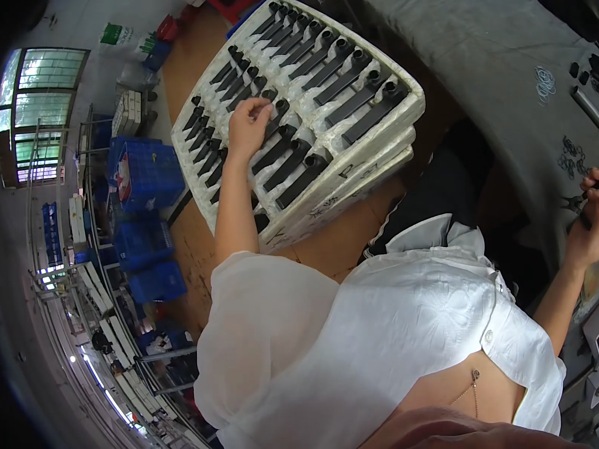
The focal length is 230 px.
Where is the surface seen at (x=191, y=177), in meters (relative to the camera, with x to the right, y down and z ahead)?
(-0.298, -0.124, 0.575)

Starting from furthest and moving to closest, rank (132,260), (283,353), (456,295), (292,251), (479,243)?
(132,260), (292,251), (479,243), (456,295), (283,353)

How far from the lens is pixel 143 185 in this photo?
1.355 metres

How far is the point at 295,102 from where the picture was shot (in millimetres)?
389

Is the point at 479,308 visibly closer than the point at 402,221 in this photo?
Yes

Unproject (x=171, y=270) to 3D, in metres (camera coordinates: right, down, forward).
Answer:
(-1.128, 0.400, 1.778)

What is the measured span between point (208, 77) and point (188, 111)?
0.125 m

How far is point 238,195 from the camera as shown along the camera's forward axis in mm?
352

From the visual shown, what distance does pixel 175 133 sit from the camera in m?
0.605

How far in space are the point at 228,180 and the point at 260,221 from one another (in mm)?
157

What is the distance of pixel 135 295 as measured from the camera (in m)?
1.671

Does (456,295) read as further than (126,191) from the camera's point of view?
No

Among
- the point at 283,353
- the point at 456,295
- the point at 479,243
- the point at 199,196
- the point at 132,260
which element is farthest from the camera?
the point at 132,260

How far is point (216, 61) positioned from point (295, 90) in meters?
0.293

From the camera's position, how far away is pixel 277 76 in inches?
15.76

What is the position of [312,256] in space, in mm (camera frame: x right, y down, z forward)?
(69, 173, 1241)

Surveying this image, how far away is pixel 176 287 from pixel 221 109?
1761mm

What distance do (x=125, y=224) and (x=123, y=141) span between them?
678 mm

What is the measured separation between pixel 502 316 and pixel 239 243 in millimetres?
365

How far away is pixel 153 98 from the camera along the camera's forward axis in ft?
5.903

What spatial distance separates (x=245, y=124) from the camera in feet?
1.111

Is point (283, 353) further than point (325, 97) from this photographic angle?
No

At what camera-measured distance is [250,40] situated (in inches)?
17.08
